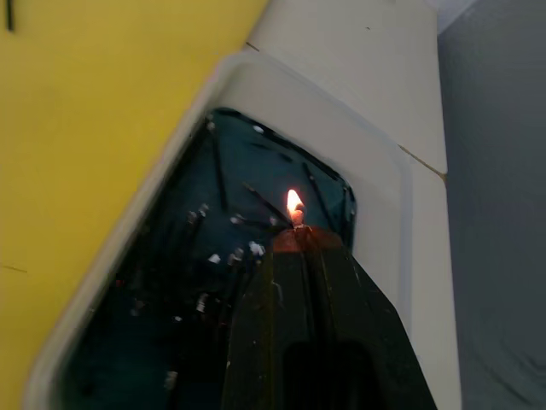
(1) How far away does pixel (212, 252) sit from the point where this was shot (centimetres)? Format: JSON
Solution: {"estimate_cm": 18.1}
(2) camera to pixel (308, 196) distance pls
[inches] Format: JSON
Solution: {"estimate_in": 9.4}
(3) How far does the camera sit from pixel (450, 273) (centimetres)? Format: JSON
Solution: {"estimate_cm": 33.9}
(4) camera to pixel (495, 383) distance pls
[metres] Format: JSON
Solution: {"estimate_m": 0.299}
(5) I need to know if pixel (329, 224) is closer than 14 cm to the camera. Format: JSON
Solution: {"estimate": false}
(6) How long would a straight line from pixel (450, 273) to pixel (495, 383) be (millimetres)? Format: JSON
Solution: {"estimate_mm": 101}
